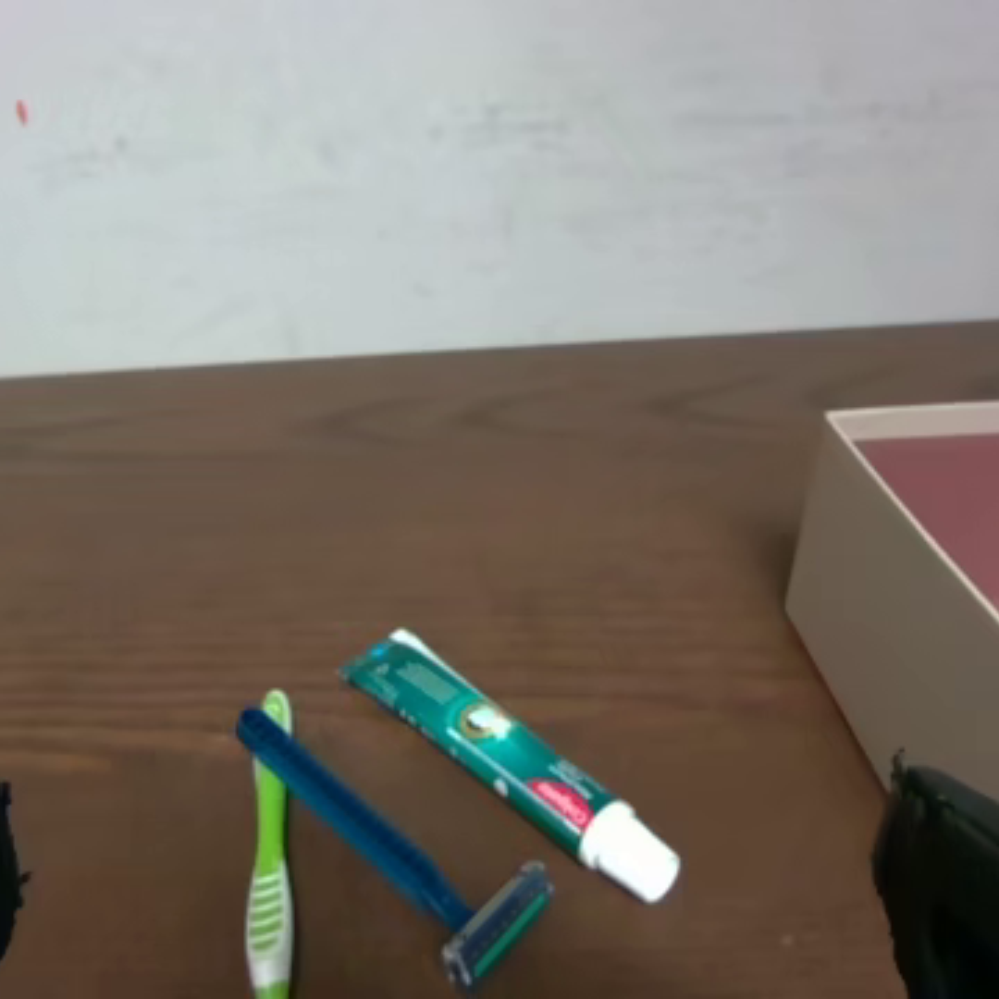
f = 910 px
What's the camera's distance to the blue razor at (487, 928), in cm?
24.7 cm

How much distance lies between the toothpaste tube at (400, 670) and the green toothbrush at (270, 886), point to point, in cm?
9.7 cm

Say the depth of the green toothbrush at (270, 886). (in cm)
25.5 cm

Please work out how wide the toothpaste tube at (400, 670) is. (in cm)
2.1 cm

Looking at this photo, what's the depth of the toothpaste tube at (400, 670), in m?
0.333 m

